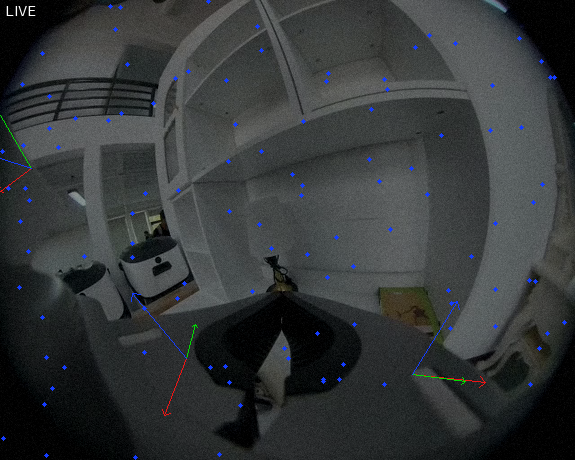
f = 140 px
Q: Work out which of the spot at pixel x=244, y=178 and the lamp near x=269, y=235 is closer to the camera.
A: The lamp near x=269, y=235.
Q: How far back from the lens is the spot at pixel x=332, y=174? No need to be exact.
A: 41 cm.
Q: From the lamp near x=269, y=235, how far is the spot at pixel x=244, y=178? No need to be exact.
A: 30 cm.
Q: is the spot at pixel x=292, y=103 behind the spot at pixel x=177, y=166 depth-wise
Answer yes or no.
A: No.
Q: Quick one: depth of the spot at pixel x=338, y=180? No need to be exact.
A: 41 cm.
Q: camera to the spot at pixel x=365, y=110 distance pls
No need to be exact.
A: 15 cm.
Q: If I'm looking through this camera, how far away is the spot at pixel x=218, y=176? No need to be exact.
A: 40 cm.
